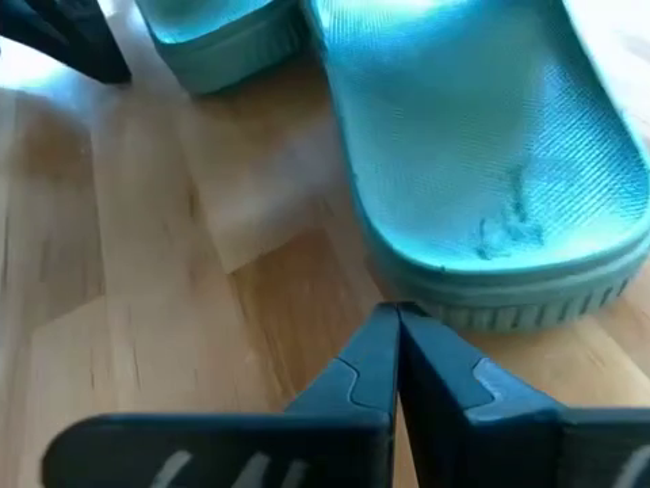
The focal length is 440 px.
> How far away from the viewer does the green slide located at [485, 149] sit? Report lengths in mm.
127
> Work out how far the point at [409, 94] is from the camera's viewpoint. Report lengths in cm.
14.5
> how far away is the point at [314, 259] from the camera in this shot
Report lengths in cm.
15.1
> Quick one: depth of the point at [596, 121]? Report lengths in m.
0.121
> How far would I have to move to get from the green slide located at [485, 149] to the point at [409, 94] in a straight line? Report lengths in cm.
3.5
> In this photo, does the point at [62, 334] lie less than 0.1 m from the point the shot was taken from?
no
